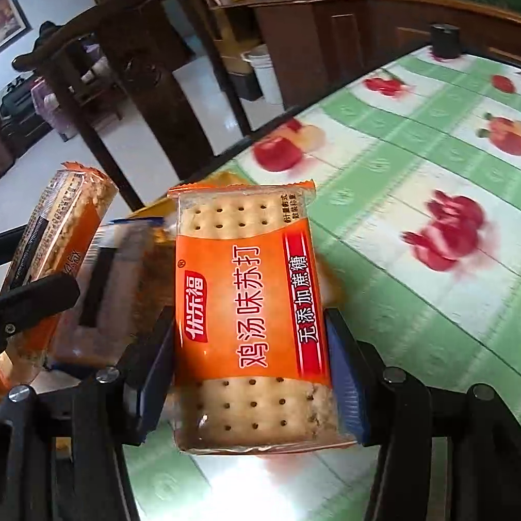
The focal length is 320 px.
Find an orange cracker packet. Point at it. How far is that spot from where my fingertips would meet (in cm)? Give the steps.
Where the fingertips would meet: pixel (253, 318), depth ≈ 12.9 cm
Orange cracker packet: pixel (253, 381), depth ≈ 9.7 cm
Ahead = object depth − fingertip depth = 9.7 − 12.9 = -3.2 cm
Right of the fingertips ≈ 0.0 cm
Down from the fingertips ≈ 1.3 cm
Distance = √(ahead² + right² + down²) = √((-3.2)² + 0.0² + 1.3²) = 3.5 cm
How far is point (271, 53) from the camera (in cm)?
152.1
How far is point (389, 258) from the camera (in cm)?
22.6
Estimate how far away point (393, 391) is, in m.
0.067
